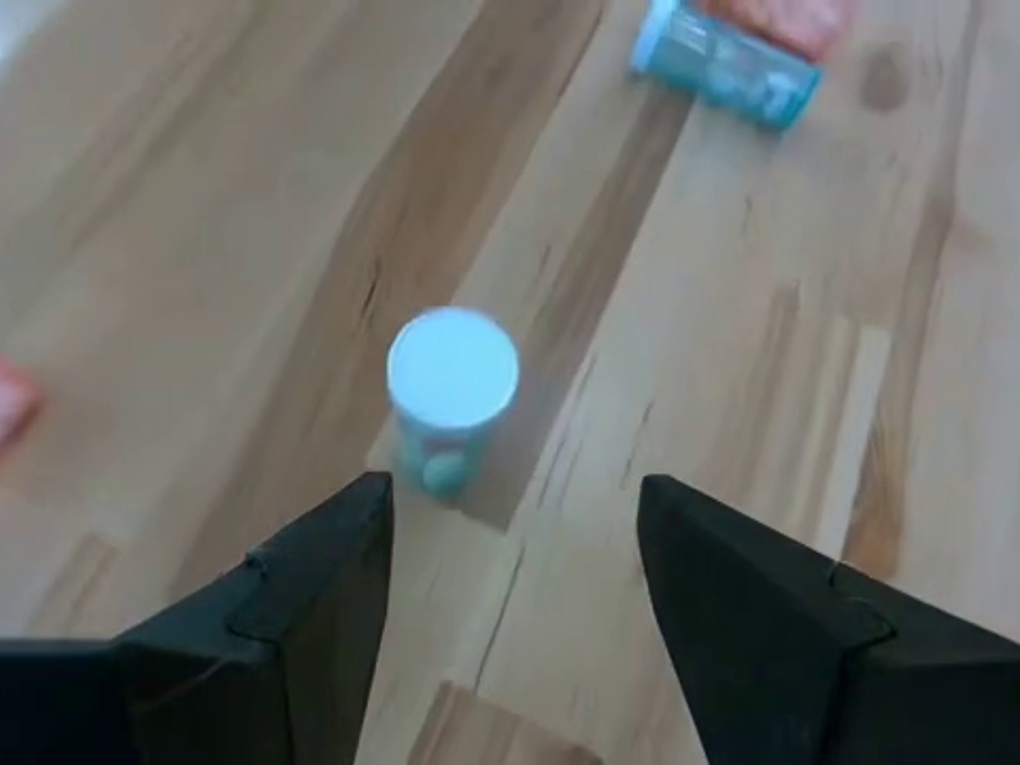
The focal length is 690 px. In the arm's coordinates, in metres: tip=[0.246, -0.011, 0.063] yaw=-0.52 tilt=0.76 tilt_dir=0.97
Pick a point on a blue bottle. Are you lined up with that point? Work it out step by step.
Blue bottle: at (695, 52)
Where the gripper would land, going straight down: (482, 581)
Gap right in the picture: about 0.076 m
Gap up in the picture: about 0.179 m
Picture right, in the arm's axes = (cos(yaw), sin(yaw)) = (cos(-0.52), sin(-0.52)) = (0.868, -0.497)
Picture up, in the arm's axes = (-sin(yaw), cos(yaw)) = (0.497, 0.868)
Move = gap right * picture right + gap up * picture up = 0.076 * (0.868, -0.497) + 0.179 * (0.497, 0.868) = (0.155, 0.118) m
Goal = tip + move = (0.246, -0.011) + (0.155, 0.118) = (0.401, 0.107) m
Distance to move = sqrt(0.155^2 + 0.118^2) = 0.195 m
Lined up (within 0.02 m)? 0.195 >= 0.02, so no
